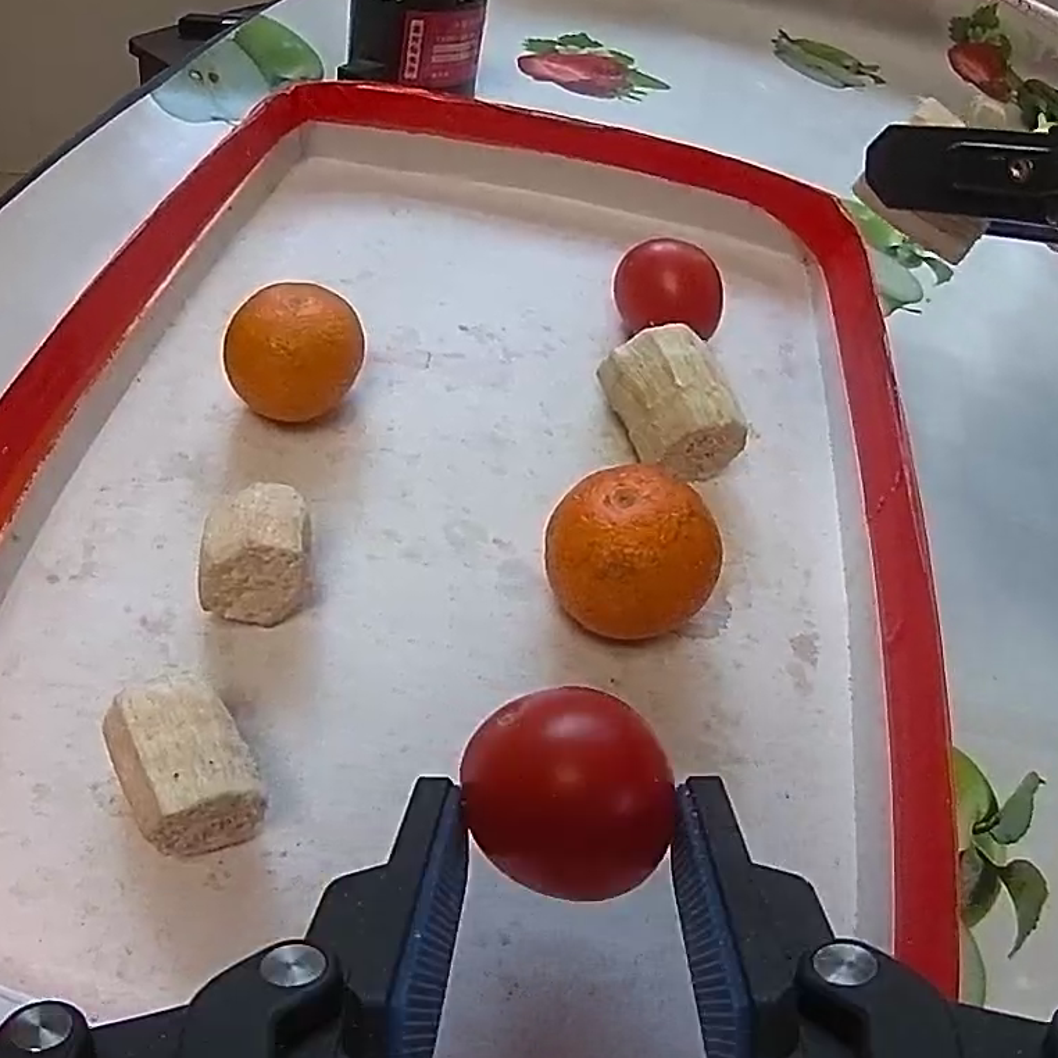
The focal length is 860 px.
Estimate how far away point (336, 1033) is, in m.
0.07
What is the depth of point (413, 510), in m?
0.20
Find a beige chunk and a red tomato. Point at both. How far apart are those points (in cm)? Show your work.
Beige chunk: pixel (188, 771), depth ~ 12.6 cm
Red tomato: pixel (565, 776), depth ~ 11.4 cm
Difference across the image ~ 6.1 cm
Depth difference = 12.6 - 11.4 = 1.2 cm
Straight-line distance = sqrt(difference across the image**2 + depth difference**2) = sqrt(6.1**2 + 1.2**2) = 6.2 cm
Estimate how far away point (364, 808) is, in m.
0.15
